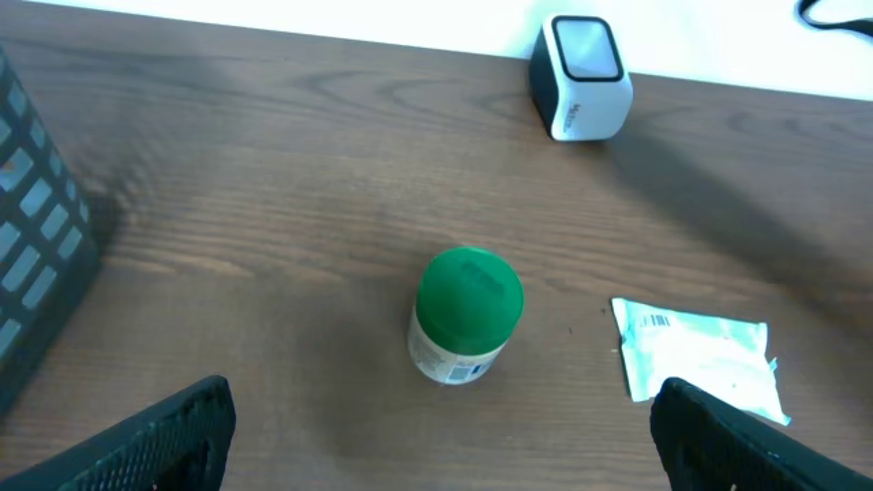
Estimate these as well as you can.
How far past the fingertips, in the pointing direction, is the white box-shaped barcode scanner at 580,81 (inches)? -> Approximately 16.4 inches.
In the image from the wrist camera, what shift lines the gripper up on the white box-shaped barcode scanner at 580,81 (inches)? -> Move 5.7 inches right and 1.0 inches up to align with the white box-shaped barcode scanner at 580,81.
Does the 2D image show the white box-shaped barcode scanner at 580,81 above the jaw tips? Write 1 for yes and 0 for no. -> 1.
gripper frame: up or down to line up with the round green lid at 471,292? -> In gripper coordinates, the vertical direction toward the round green lid at 471,292 is down.
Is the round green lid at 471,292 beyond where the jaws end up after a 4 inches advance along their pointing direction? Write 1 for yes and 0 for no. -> 1
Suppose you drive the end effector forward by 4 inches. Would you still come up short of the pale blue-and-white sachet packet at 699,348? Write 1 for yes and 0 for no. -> 1
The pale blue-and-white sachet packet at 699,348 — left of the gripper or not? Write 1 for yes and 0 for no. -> 0
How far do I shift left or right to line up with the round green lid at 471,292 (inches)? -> Probably 0.8 inches right.
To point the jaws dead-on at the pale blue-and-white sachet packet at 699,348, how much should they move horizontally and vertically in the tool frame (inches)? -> To center the pale blue-and-white sachet packet at 699,348 on the tool axis, the gripper moves 8.0 inches right and 6.0 inches down.
